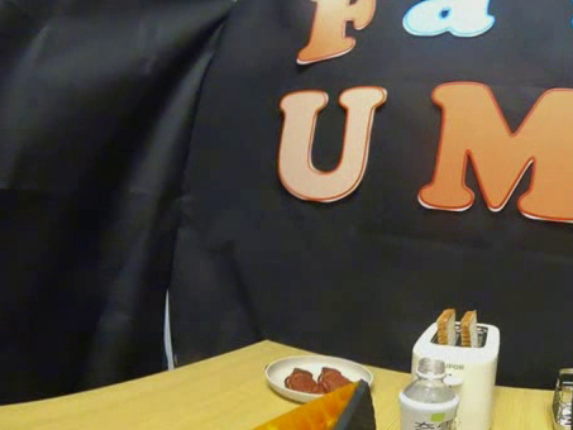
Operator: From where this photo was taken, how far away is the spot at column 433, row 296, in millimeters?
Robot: 767 mm
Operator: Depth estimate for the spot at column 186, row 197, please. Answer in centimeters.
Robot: 126.7 cm
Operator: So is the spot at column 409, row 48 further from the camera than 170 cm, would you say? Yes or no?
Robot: no
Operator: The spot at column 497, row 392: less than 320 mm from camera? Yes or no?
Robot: no
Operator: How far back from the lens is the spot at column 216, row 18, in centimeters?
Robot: 136.2 cm
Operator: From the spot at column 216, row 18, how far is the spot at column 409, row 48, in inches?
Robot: 32.2 in
